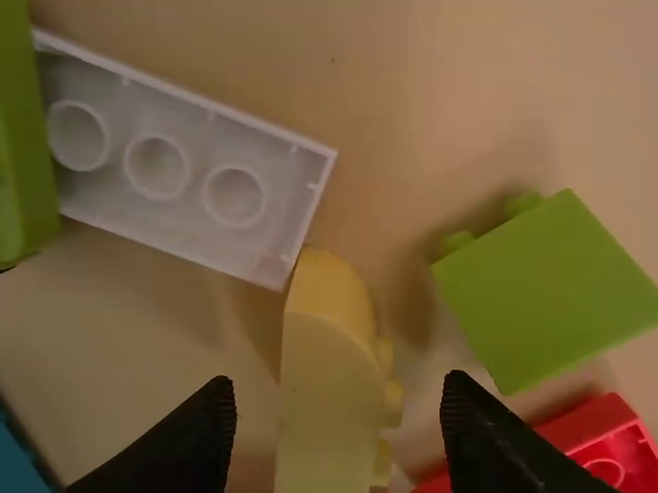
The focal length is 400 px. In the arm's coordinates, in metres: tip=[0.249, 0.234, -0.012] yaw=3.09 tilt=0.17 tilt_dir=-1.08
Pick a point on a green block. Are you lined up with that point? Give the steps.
Green block: pixel (555, 292)
Where the gripper would land: (339, 395)
Offset right in the image ≈ 0.042 m
Offset up in the image ≈ 0.030 m
Image right, in the arm's axes = (cos(yaw), sin(yaw)) = (cos(3.09), sin(3.09)) = (-0.999, 0.052)
Image up, in the arm's axes = (-sin(yaw), cos(yaw)) = (-0.052, -0.999)
Move = offset right · image right + offset up · image up = 0.042 · (-0.999, 0.052) + 0.030 · (-0.052, -0.999) = (-0.044, -0.028) m
Target = tip + move = (0.249, 0.234) + (-0.044, -0.028) = (0.205, 0.206) m
Length of the move = √((-0.044)² + (-0.028)²) = 0.052 m
Lined up (within 0.02 m)? 0.052 ≥ 0.02, so no
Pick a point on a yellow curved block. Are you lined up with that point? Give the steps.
Yellow curved block: pixel (330, 410)
Where the gripper would land: (339, 395)
Offset right in the image ≈ 0.000 m
Offset up in the image ≈ 0.010 m (measured parallel to the ground, though from here the point appears below the landing spot)
Image right, in the arm's axes = (cos(yaw), sin(yaw)) = (cos(3.09), sin(3.09)) = (-0.999, 0.052)
Image up, in the arm's axes = (-sin(yaw), cos(yaw)) = (-0.052, -0.999)
Move = offset right · image right + offset up · image up = 0.000 · (-0.999, 0.052) + 0.010 · (-0.052, -0.999) = (-0.001, -0.010) m
Target = tip + move = (0.249, 0.234) + (-0.001, -0.010) = (0.248, 0.224) m
Length of the move = √((-0.001)² + (-0.010)²) = 0.010 m
Lined up (within 0.02 m)? 0.010 < 0.02, so yes
